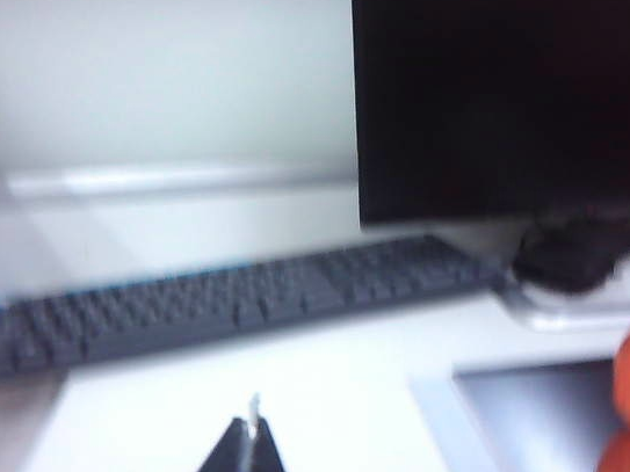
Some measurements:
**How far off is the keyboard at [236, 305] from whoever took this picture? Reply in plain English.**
In camera coordinates, the keyboard at [236, 305] has a depth of 45.9 centimeters.

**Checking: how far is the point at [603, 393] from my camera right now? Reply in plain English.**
The point at [603, 393] has a depth from the camera of 35.8 centimeters.

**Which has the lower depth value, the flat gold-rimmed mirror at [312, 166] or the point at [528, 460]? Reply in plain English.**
This photo doesn't show any flat gold-rimmed mirror.

